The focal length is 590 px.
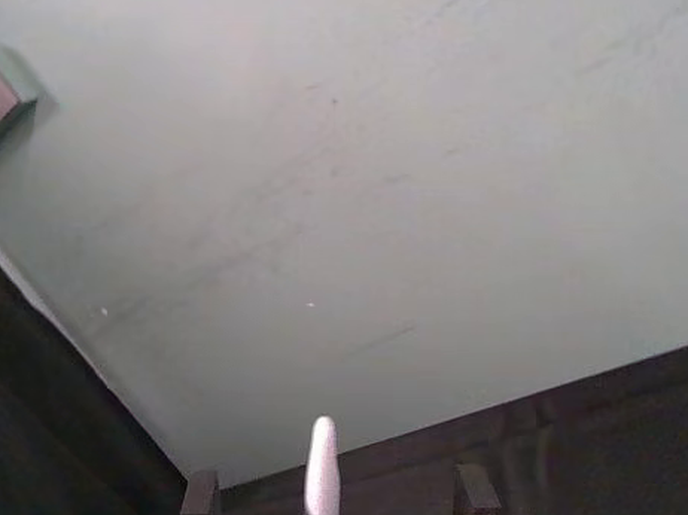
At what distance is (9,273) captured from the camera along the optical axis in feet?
2.885

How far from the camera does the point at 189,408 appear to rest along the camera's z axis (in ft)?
3.073

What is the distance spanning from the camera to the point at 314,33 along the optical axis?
643mm

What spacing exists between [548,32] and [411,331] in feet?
1.270

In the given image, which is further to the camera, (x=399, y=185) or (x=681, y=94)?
(x=399, y=185)

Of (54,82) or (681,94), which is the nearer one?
(681,94)

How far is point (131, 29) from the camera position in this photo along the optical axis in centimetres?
68.7

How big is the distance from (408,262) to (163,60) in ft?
1.273

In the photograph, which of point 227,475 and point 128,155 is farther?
point 227,475

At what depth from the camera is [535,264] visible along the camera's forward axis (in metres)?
0.706

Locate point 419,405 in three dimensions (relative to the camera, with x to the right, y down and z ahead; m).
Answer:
(0.105, 0.209, 0.833)

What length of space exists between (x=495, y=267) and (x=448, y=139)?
167 millimetres

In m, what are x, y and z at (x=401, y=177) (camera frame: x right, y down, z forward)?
(0.066, -0.093, 0.694)

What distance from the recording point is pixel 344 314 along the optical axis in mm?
795

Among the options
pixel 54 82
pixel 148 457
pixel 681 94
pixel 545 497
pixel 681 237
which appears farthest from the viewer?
pixel 148 457

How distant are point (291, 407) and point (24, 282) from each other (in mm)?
467

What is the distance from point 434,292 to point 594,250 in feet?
0.621

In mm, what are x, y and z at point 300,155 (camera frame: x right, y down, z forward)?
(-54, -123, 709)

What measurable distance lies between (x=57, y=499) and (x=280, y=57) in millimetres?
745

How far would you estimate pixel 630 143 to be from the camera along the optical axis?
625 millimetres

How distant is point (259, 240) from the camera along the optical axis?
2.536 ft

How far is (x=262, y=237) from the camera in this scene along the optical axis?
77.1cm

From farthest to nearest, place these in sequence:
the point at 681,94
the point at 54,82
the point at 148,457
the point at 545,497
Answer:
the point at 148,457
the point at 54,82
the point at 681,94
the point at 545,497
